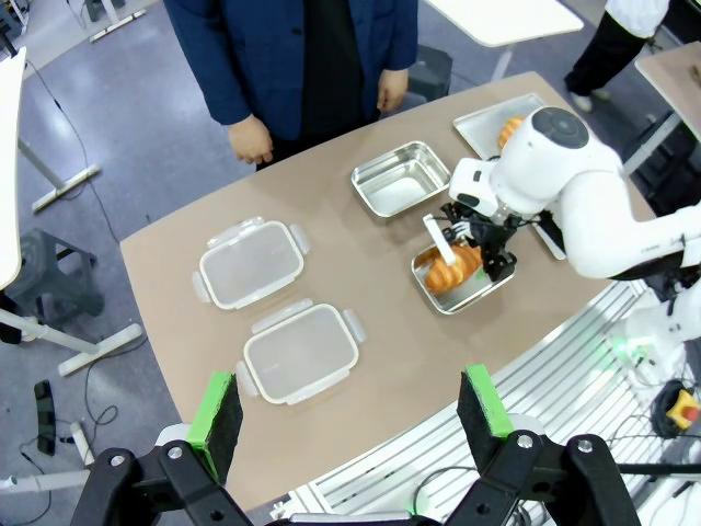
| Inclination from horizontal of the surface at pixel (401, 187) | 3 deg |
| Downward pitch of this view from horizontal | 68 deg |
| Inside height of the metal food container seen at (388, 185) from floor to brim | 5.3 cm |
